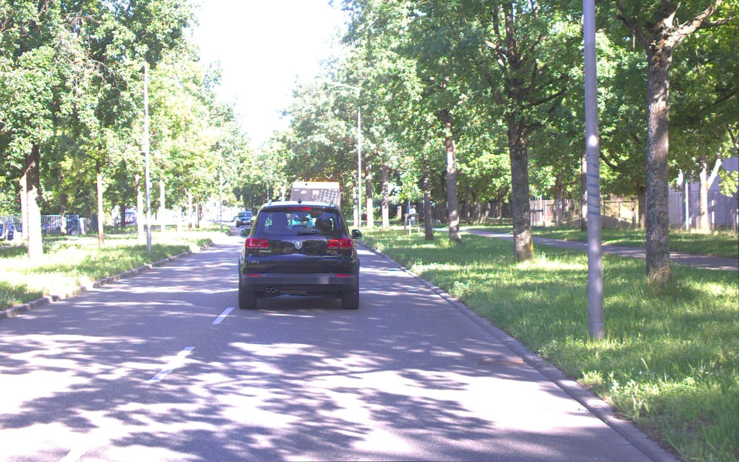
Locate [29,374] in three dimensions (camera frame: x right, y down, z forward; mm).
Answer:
(-3289, 1437, 12850)

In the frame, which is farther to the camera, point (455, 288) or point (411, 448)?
point (455, 288)

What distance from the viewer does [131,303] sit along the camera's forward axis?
23011 millimetres

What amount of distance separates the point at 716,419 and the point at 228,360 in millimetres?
5998

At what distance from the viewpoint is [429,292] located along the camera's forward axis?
24847 mm

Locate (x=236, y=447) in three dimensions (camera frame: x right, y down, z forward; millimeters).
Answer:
(-858, 1439, 8654)

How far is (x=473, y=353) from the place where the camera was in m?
14.3

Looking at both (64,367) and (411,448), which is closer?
(411,448)

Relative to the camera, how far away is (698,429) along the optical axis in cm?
869

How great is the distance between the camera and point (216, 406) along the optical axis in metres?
10.4

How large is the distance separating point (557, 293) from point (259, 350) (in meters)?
7.83

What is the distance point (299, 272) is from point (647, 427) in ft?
34.4

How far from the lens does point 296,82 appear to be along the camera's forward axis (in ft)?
259

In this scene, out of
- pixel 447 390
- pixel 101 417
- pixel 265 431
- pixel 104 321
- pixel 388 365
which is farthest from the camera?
pixel 104 321

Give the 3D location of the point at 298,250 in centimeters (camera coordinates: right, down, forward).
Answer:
(-98, 34, 1895)

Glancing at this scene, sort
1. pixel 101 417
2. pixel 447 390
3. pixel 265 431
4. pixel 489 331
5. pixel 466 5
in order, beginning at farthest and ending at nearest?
pixel 466 5 → pixel 489 331 → pixel 447 390 → pixel 101 417 → pixel 265 431

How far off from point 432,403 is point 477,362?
2.88m

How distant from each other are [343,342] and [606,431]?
6350mm

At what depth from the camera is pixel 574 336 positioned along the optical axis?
560 inches

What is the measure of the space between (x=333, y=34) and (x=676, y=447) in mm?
71020

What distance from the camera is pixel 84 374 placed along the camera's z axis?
12711 mm

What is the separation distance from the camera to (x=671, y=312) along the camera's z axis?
16.4 m

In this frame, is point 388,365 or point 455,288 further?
point 455,288
